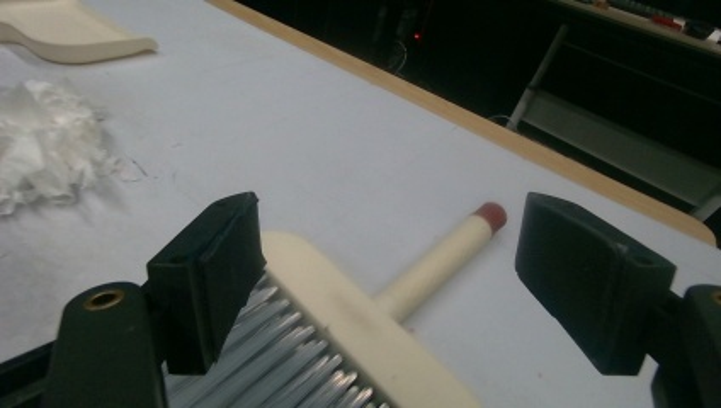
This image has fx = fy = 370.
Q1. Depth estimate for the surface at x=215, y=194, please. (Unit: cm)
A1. Approximately 25.6 cm.

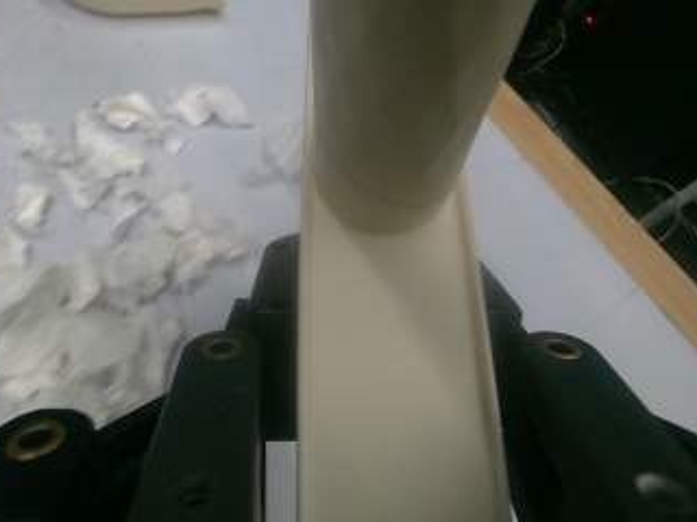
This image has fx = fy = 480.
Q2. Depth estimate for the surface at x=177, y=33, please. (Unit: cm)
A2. Approximately 29.7 cm.

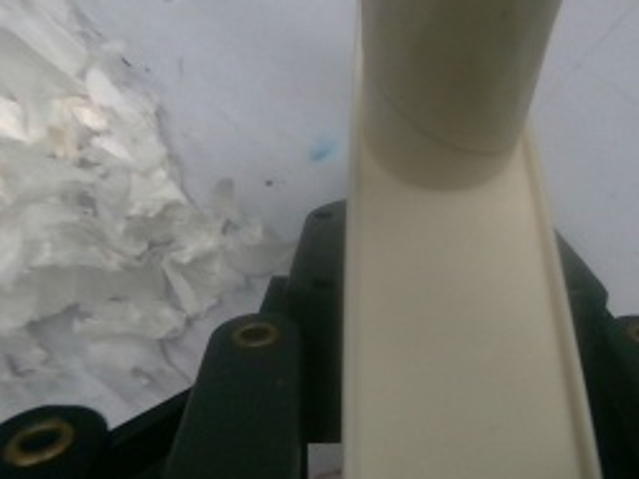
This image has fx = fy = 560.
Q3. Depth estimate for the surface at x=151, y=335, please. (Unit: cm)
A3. Approximately 15.5 cm.

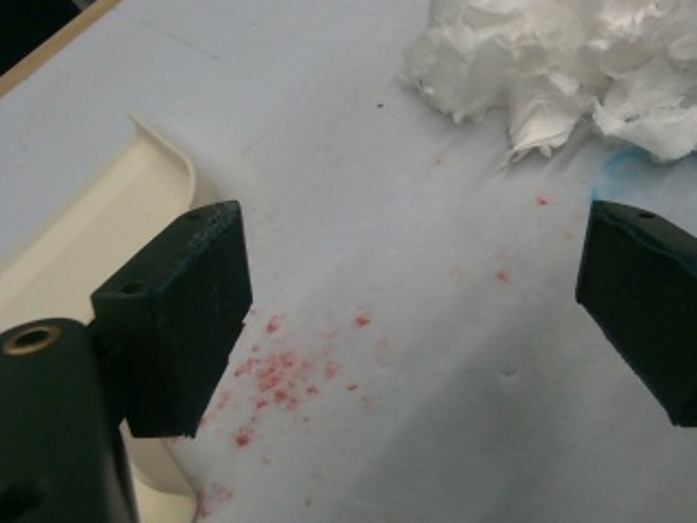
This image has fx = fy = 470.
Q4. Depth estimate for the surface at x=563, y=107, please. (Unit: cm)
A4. Approximately 15.2 cm.

